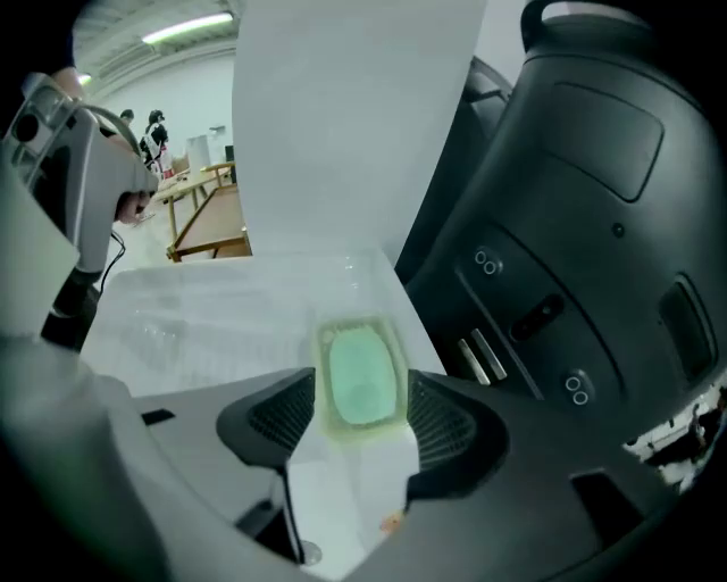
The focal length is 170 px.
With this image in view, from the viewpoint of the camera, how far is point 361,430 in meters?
0.126

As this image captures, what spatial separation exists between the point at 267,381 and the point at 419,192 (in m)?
0.261

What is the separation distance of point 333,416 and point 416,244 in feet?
1.193

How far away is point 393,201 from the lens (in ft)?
0.718

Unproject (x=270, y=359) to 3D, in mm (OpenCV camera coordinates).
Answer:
(-94, 72, 155)

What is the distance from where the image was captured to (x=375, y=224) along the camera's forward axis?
0.788ft

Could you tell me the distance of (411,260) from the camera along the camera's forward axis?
0.412 metres

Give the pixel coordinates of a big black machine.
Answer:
(568,250)

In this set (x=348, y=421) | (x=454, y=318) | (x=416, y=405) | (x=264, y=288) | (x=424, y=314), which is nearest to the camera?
(x=416, y=405)

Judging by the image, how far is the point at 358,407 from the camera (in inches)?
5.30

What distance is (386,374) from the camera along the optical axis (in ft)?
0.498

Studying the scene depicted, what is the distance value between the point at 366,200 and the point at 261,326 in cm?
20.0

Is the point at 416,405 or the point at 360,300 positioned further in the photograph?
the point at 360,300

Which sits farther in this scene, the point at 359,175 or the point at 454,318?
the point at 454,318

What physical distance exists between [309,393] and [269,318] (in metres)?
0.126

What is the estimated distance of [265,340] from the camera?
0.542 ft

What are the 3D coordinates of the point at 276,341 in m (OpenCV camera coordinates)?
(-0.093, 0.056, 0.168)

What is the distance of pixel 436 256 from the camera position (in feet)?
1.185
